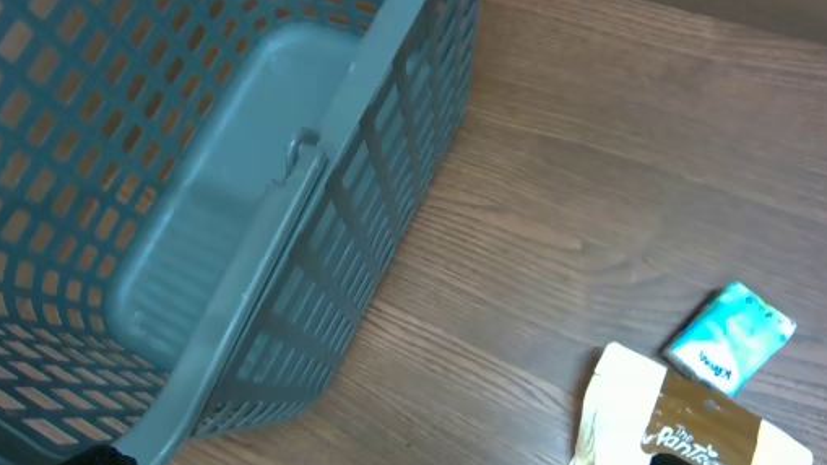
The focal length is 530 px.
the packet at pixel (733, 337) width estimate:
7.8 cm
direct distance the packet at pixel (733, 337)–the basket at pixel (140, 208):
49.6 cm
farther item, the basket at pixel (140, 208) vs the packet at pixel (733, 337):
the basket
